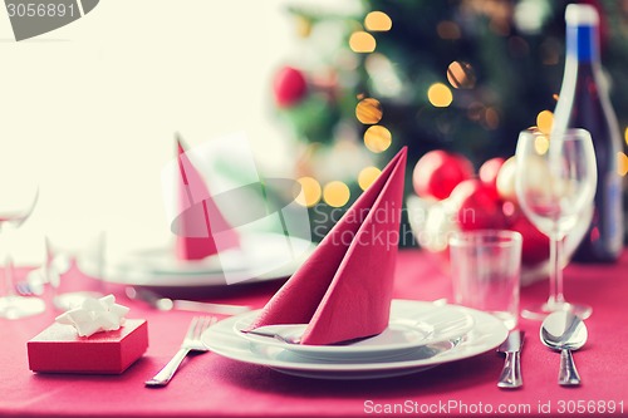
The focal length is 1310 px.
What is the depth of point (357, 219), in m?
1.227
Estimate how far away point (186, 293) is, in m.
1.535
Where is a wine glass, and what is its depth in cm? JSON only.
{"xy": [555, 197], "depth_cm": 147.5}
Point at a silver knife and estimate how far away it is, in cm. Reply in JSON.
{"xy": [182, 303], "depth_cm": 151.5}
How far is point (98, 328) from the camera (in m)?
1.210
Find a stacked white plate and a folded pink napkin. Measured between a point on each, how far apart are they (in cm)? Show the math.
Stacked white plate: pixel (376, 353), depth ≈ 113.6 cm
Folded pink napkin: pixel (348, 269), depth ≈ 118.0 cm
Gap across the image ≈ 7.4 cm
Depth gap = 118.0 − 113.6 = 4.4 cm
Total distance = √(gap across the image² + depth gap²) = √(7.4² + 4.4²) = 8.6 cm
